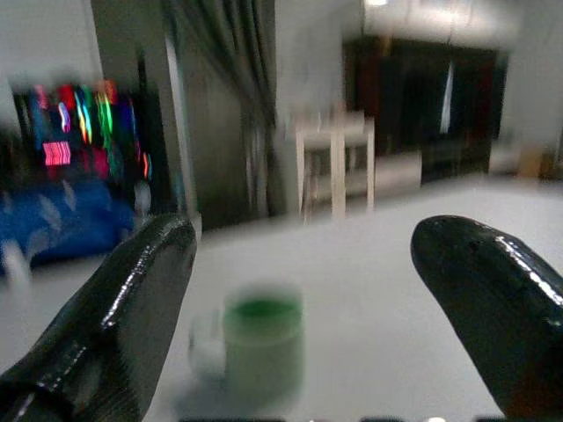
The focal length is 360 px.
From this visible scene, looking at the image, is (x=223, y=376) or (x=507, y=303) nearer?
(x=507, y=303)

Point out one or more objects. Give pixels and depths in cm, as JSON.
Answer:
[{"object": "mug", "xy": [261, 348], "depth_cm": 31.3}]

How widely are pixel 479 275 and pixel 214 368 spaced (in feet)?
1.06

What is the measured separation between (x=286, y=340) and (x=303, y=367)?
0.07 meters

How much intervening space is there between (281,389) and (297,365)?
0.03m

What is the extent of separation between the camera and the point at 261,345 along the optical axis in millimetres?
313

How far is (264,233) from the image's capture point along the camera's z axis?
827mm

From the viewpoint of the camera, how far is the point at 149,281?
7.0 cm

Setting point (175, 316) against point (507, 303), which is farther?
point (175, 316)

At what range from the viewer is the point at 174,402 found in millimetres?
330

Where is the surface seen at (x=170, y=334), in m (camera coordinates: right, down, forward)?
(-0.027, 0.030, 0.084)

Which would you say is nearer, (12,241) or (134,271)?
(134,271)

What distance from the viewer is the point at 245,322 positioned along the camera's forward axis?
1.180 ft

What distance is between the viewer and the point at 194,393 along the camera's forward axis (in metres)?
0.34

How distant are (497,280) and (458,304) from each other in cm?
1.6

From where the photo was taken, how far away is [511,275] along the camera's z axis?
67 mm

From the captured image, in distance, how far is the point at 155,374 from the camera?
76mm

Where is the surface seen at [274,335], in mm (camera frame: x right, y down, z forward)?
(-7, 114, 316)
